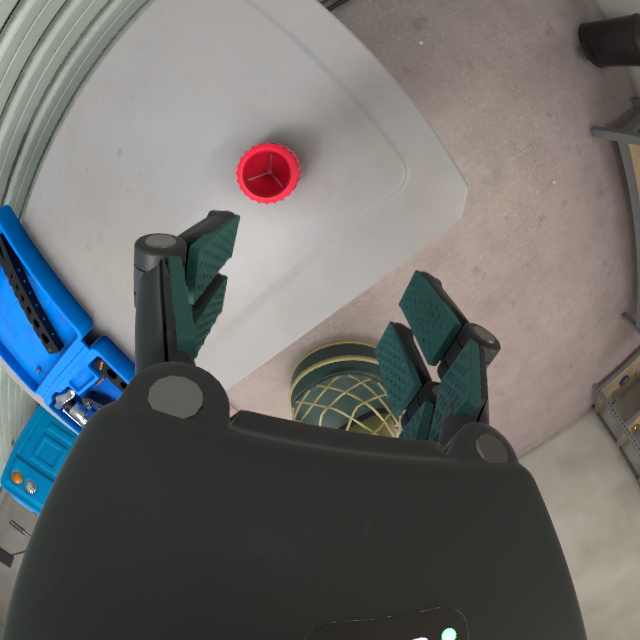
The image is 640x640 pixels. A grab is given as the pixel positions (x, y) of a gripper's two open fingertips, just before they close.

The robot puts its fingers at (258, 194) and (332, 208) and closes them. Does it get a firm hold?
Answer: No

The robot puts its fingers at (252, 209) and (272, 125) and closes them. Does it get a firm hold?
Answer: Yes

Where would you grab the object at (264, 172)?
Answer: [[251, 137], [290, 205]]

